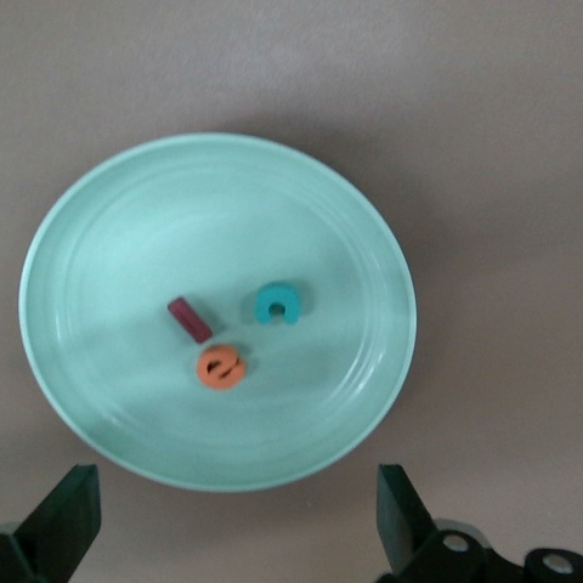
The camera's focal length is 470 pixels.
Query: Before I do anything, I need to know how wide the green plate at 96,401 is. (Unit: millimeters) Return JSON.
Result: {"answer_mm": 193}
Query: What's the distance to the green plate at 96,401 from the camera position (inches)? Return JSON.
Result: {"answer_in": 10.2}
